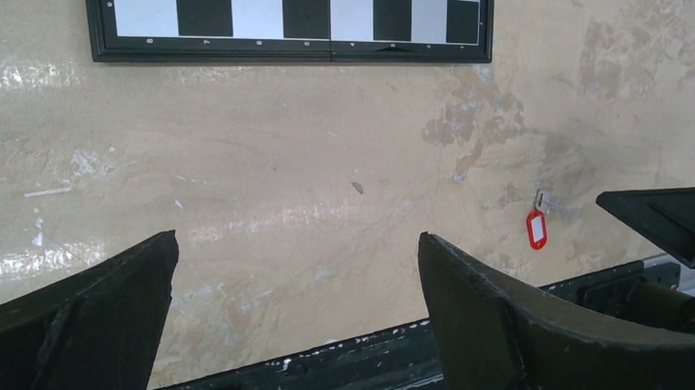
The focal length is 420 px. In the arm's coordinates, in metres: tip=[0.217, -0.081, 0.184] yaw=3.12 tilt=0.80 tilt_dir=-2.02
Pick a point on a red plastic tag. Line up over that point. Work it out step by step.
Red plastic tag: pixel (535, 221)
Where the gripper would land: (213, 174)
Error right in the image ≈ 0.345 m
Error up in the image ≈ -0.070 m
Image right, in the arm's axes = (cos(yaw), sin(yaw)) = (cos(3.12), sin(3.12)) = (-1.000, 0.022)
Image up, in the arm's axes = (-sin(yaw), cos(yaw)) = (-0.022, -1.000)
Move = error right × image right + error up × image up = 0.345 × (-1.000, 0.022) + (-0.070) × (-0.022, -1.000) = (-0.343, 0.078) m
Goal = tip + move = (0.217, -0.081) + (-0.343, 0.078) = (-0.126, -0.003) m
Length of the move = √((-0.343)² + 0.078²) = 0.352 m
Already lined up (within 0.02 m)? 0.352 ≥ 0.02, so no
